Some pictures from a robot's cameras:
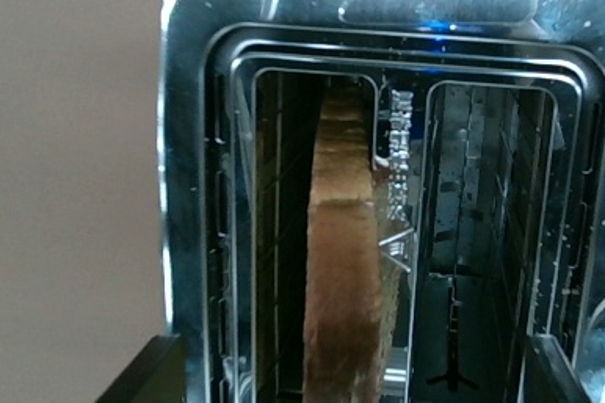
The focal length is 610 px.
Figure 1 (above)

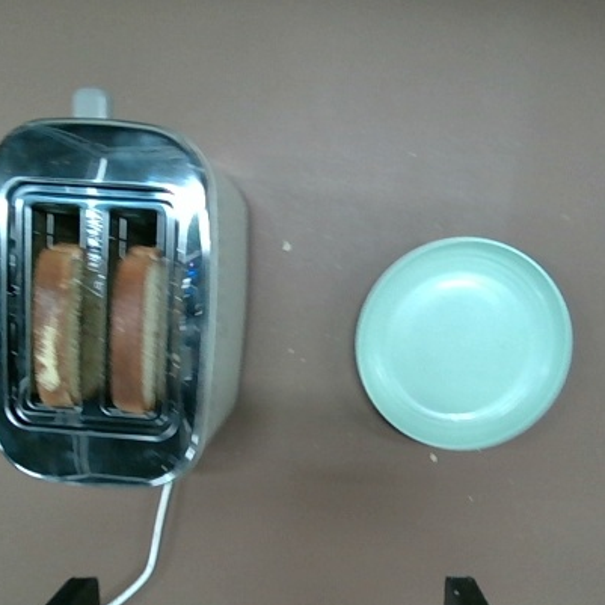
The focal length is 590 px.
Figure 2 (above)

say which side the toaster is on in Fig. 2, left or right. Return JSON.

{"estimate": "left"}

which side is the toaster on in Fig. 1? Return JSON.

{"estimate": "right"}

